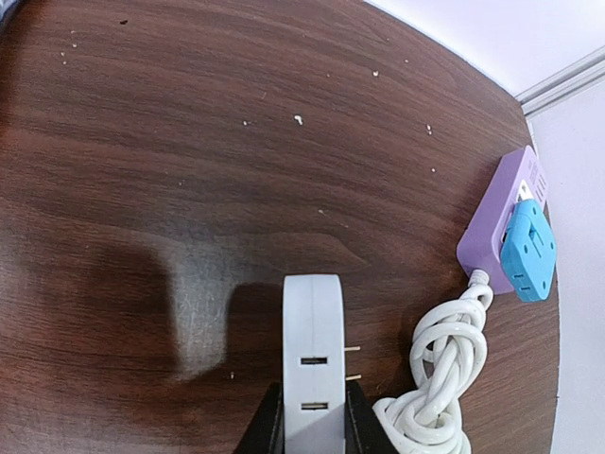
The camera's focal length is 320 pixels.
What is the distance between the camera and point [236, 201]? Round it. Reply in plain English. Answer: The estimated depth of point [236, 201] from the camera is 15 centimeters.
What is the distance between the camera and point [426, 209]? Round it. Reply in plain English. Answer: The estimated depth of point [426, 209] from the camera is 20 centimeters.
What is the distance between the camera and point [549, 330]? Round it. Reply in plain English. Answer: The estimated depth of point [549, 330] from the camera is 26 centimeters.
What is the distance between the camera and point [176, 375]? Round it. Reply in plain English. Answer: The estimated depth of point [176, 375] from the camera is 12 centimeters.
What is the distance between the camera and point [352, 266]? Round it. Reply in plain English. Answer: The estimated depth of point [352, 266] from the camera is 17 centimeters.
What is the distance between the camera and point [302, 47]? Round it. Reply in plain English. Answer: The estimated depth of point [302, 47] from the camera is 19 centimeters.
